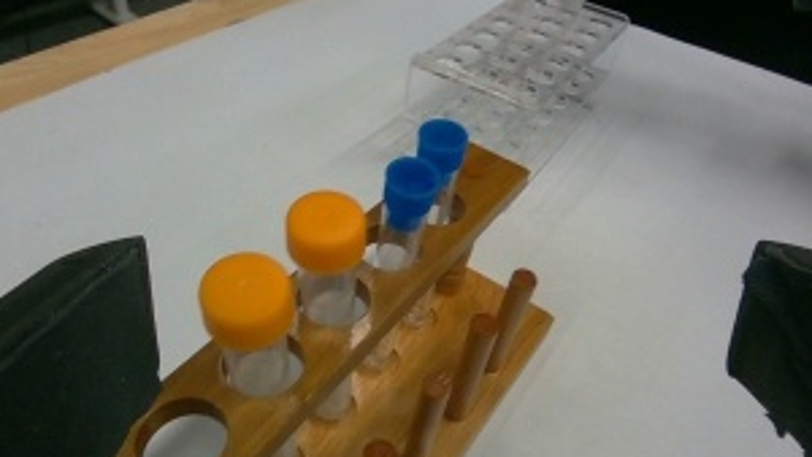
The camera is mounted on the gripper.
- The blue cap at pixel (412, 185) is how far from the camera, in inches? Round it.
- 7 inches.
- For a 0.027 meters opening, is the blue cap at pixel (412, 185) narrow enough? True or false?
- True.
